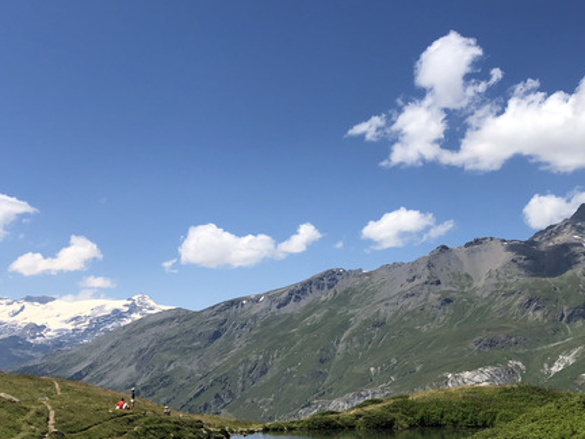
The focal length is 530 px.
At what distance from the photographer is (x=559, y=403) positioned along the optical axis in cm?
5164

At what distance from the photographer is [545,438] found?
4288 centimetres

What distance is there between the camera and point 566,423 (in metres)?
43.9

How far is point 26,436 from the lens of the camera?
61538 mm

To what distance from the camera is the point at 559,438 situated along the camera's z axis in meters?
41.7

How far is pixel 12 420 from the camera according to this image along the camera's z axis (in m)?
66.8

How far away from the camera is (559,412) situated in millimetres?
48225

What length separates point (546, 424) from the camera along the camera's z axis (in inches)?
1810
